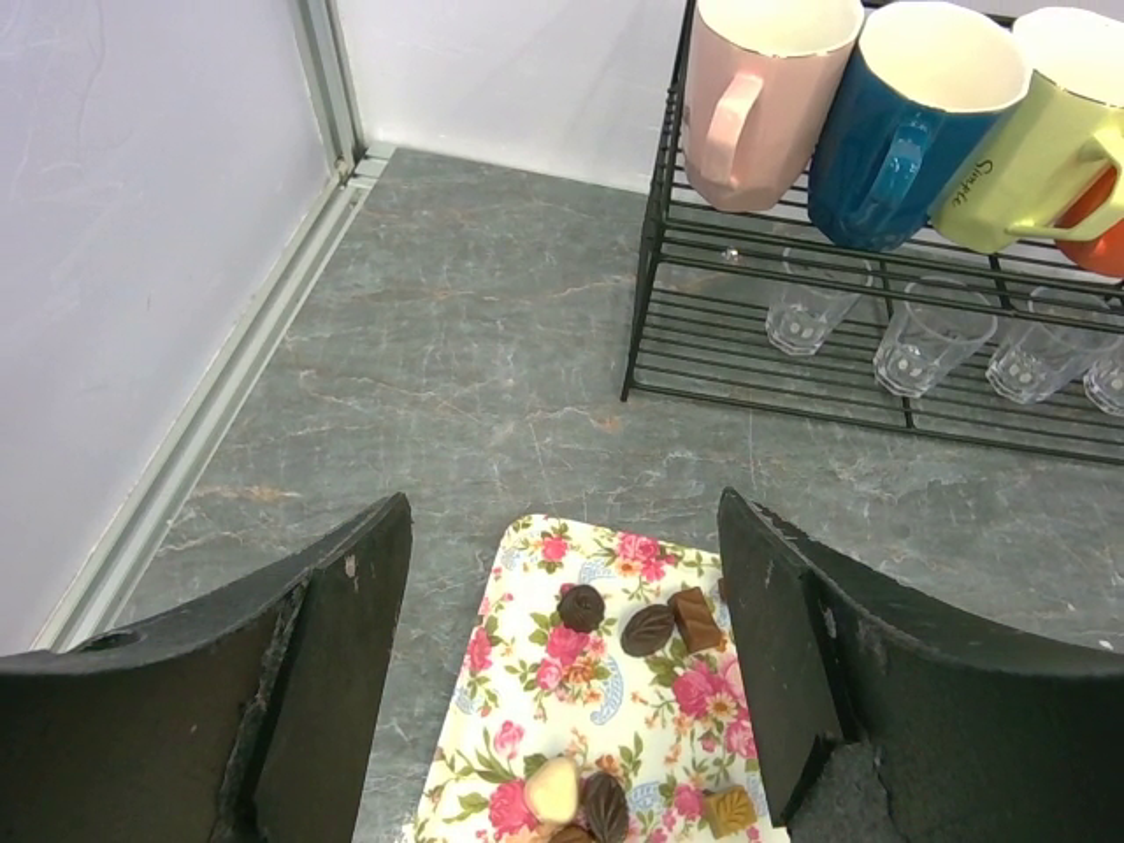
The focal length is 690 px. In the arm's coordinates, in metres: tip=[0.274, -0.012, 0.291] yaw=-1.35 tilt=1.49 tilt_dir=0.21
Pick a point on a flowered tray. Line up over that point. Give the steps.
Flowered tray: at (545, 692)
Going straight down, the gripper lands at: (534, 747)
Offset right in the image ≈ 0.005 m
Offset up in the image ≈ 0.029 m
Image right, in the arm's axes = (cos(yaw), sin(yaw)) = (cos(-1.35), sin(-1.35)) = (0.219, -0.976)
Image up, in the arm's axes = (-sin(yaw), cos(yaw)) = (0.976, 0.219)
Move = offset right · image right + offset up · image up = 0.005 · (0.219, -0.976) + 0.029 · (0.976, 0.219) = (0.029, 0.001) m
Goal = tip + move = (0.274, -0.012) + (0.029, 0.001) = (0.303, -0.011) m
Length of the move = √(0.029² + 0.001²) = 0.029 m
Lined up to begin with (within 0.02 m)? 0.029 ≥ 0.02, so no
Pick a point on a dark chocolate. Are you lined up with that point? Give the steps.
Dark chocolate: at (645, 633)
Going straight down, the gripper lands at: (534, 747)
Offset right in the image ≈ 0.064 m
Offset up in the image ≈ 0.060 m
Image right, in the arm's axes = (cos(yaw), sin(yaw)) = (cos(-1.35), sin(-1.35)) = (0.219, -0.976)
Image up, in the arm's axes = (-sin(yaw), cos(yaw)) = (0.976, 0.219)
Move = offset right · image right + offset up · image up = 0.064 · (0.219, -0.976) + 0.060 · (0.976, 0.219) = (0.073, -0.049) m
Goal = tip + move = (0.274, -0.012) + (0.073, -0.049) = (0.347, -0.061) m
Length of the move = √(0.073² + (-0.049)²) = 0.088 m
Lined up (within 0.02 m)? 0.088 ≥ 0.02, so no
